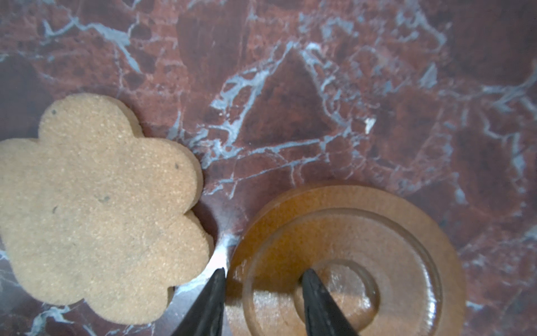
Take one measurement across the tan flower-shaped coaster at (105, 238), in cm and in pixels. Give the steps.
Real size: about 11.6 cm
Edge pixels: (105, 96), (105, 319)
Size in the image = 319 - 96 = 223 px
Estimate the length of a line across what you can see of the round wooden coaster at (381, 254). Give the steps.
Real size: about 9.8 cm
Edge pixels: (231, 260), (458, 260)
Size in the image = 458 - 231 = 227 px
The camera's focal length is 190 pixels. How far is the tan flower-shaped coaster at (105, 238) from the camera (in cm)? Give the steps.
Distance from the camera = focal length * real size / size in the image = 190 * 11.6 / 223 = 9.9 cm
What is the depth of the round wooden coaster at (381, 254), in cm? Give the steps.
Distance from the camera = focal length * real size / size in the image = 190 * 9.8 / 227 = 8.2 cm
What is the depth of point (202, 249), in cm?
9.5
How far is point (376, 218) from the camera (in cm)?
8.1
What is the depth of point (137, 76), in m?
0.09
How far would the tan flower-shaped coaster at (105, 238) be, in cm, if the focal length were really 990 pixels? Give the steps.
Distance from the camera = focal length * real size / size in the image = 990 * 11.6 / 223 = 51.5 cm
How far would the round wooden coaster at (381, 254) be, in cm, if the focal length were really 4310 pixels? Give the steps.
Distance from the camera = focal length * real size / size in the image = 4310 * 9.8 / 227 = 186.1 cm
